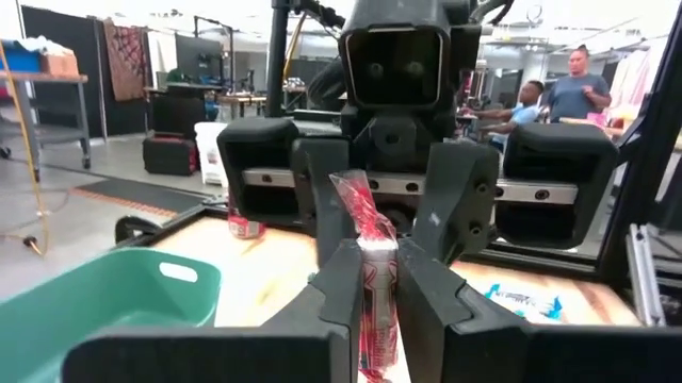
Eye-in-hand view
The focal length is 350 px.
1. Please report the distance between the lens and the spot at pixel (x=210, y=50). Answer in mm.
~4472 millimeters
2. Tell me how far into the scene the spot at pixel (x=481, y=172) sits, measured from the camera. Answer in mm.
~147 millimeters
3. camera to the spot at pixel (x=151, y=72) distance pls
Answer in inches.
~201.2 inches
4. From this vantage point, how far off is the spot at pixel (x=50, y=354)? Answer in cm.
~31.4 centimeters
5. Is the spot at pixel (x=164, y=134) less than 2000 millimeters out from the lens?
no
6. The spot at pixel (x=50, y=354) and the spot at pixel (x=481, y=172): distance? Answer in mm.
~400 millimeters
